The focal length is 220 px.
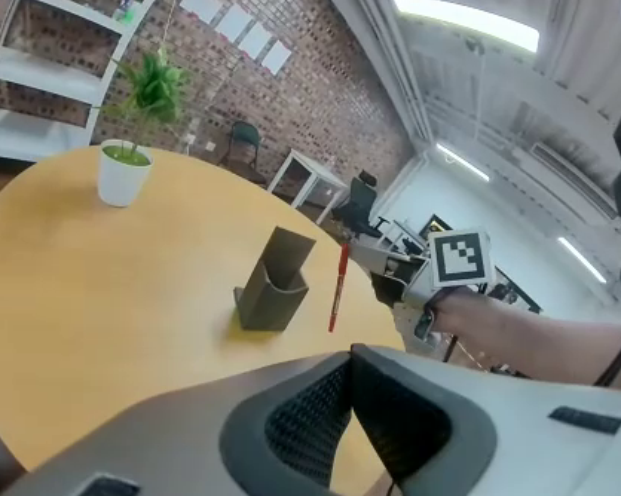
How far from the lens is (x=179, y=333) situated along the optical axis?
0.287 m

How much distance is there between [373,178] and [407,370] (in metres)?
3.469

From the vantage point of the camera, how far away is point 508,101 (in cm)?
169.6

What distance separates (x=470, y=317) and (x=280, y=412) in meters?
0.249

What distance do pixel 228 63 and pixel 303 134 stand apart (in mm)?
1335

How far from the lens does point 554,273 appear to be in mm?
2716

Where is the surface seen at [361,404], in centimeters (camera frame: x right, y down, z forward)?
(2.2, 7.5, 9.2)

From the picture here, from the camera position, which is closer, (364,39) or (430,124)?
(364,39)

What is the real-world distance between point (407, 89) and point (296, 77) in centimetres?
179.5

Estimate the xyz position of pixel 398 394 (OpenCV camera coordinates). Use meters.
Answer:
(0.030, 0.054, 0.070)

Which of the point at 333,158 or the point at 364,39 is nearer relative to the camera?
the point at 364,39

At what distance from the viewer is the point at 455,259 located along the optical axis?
8.34 inches

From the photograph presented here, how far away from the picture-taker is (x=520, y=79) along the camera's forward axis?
1186mm

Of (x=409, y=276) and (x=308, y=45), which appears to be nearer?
(x=409, y=276)

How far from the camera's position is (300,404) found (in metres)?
0.071

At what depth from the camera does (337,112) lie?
2814 mm

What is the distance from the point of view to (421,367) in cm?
7.6

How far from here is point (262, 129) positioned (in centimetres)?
237.5

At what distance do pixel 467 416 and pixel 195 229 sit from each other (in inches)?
21.01

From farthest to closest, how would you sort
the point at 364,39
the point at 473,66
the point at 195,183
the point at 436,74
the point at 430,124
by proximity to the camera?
1. the point at 430,124
2. the point at 436,74
3. the point at 364,39
4. the point at 473,66
5. the point at 195,183

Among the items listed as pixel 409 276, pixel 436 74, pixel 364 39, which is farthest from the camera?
pixel 436 74

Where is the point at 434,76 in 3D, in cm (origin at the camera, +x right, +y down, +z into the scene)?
(167.8, -248.6, 237.9)

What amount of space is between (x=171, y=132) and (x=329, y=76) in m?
1.863
